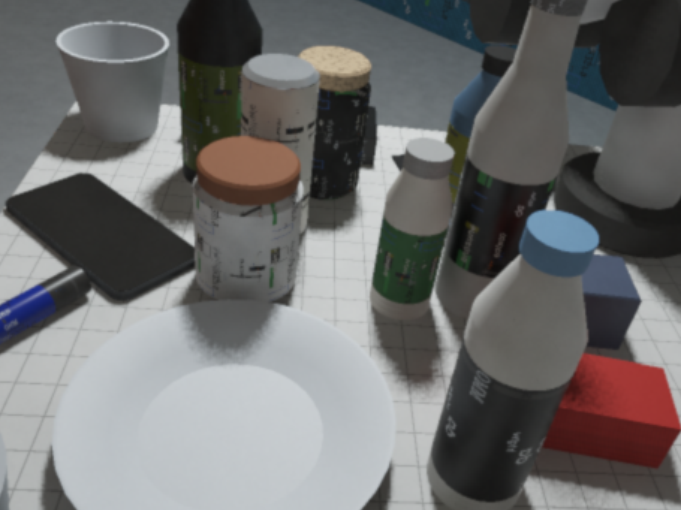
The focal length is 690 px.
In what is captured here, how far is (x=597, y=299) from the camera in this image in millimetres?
452

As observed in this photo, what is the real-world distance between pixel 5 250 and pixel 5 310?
0.301ft

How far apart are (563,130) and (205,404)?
0.267 m

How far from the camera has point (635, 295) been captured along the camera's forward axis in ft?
1.486

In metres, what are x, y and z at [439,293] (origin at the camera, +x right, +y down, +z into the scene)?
(0.072, 0.029, 0.502)

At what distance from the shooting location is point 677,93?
496 mm

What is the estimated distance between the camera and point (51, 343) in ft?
1.422

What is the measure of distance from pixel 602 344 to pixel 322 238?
22.5 cm

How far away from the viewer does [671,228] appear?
1.822 feet

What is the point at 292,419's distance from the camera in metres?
0.399

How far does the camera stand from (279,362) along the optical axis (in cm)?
43.0

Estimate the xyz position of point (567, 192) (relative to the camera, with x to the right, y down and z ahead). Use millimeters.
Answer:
(199, -55, 594)

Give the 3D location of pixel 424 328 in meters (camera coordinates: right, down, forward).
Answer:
(0.058, 0.051, 0.478)

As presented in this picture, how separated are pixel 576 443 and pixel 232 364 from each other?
0.212 m

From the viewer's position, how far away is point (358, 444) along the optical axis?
0.377 metres

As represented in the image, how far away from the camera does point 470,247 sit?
0.458 metres
